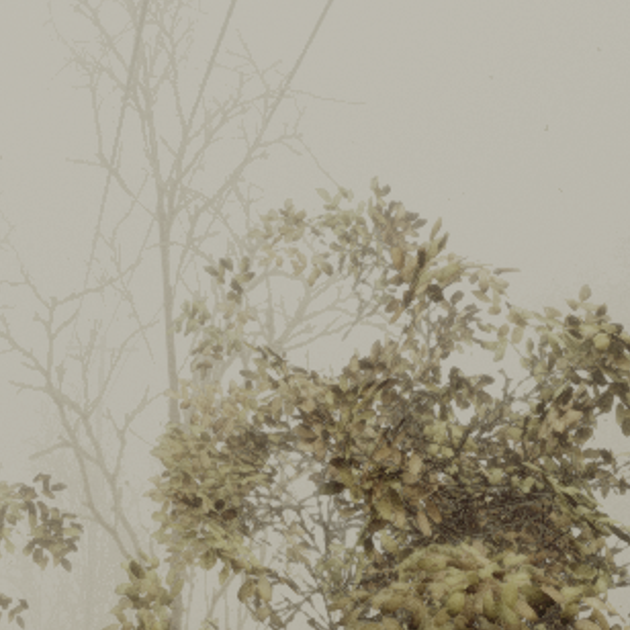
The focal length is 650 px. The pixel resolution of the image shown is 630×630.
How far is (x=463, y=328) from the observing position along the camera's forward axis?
4636 millimetres

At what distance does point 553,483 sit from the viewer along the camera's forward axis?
9.18 ft

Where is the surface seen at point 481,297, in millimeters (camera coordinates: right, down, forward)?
(815, -120, 3486)

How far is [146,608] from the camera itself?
3.60 meters

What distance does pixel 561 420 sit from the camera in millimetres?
3127

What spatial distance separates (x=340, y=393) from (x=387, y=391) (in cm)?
27

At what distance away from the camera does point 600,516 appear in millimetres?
2805

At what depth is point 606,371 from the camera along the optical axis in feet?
10.5

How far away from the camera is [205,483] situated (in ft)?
12.1

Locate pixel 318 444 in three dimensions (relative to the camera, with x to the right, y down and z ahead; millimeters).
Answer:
(-13, 560, 3161)

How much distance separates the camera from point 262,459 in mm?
3898

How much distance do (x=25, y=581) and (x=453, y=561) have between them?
26063 mm

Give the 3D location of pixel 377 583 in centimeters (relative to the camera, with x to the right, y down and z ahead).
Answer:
(26, 126, 353)

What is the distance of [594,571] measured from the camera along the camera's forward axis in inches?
112

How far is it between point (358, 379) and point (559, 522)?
1984 mm
